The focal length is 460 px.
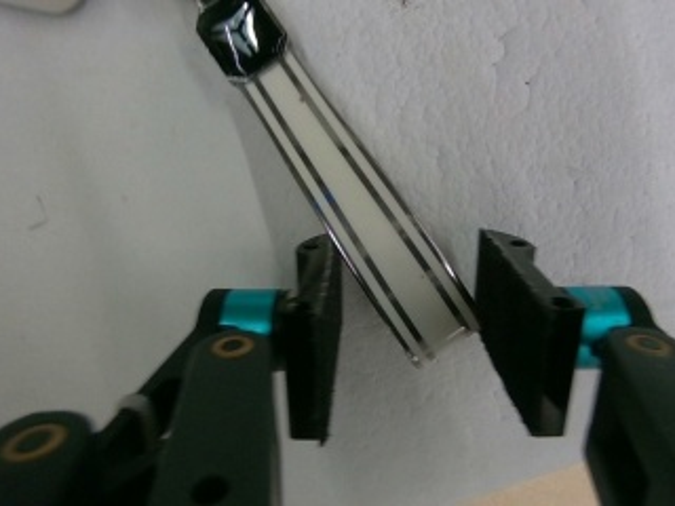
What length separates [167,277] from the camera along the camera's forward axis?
0.378 feet

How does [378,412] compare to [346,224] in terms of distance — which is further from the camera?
[378,412]

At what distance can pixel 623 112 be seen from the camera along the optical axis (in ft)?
0.343

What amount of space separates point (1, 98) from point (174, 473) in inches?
4.24

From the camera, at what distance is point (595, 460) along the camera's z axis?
6.5 centimetres

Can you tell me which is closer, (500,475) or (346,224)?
(346,224)

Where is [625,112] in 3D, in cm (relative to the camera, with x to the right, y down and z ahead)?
(6.8, -3.3, 10.5)

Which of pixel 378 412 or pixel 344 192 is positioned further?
pixel 378 412

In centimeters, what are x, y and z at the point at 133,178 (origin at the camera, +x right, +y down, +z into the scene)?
(-4.9, -1.8, 11.3)

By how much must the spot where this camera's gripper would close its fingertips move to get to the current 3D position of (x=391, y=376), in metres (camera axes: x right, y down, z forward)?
(-0.001, 0.025, 0.004)

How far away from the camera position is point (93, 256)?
11.5 centimetres

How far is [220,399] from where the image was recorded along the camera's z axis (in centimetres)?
5.7

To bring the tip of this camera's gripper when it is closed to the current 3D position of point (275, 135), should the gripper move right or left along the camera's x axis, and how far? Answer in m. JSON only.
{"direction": "left", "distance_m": 0.028}

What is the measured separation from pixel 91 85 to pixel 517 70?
0.100m

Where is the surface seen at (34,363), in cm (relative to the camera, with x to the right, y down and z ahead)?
(-7.6, 2.8, 12.0)

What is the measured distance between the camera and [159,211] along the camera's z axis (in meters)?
0.113

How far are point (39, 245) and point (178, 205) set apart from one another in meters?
0.036

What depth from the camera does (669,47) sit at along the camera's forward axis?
0.336 feet

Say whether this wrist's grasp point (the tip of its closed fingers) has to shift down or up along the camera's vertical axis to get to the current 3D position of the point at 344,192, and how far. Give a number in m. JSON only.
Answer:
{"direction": "up", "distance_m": 0.019}

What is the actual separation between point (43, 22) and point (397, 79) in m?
0.083

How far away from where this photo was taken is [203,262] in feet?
0.375

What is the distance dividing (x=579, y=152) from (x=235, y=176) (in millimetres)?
82

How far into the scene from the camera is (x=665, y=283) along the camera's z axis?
0.356ft

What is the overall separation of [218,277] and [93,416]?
0.049 m

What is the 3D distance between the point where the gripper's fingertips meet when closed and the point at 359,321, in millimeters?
14
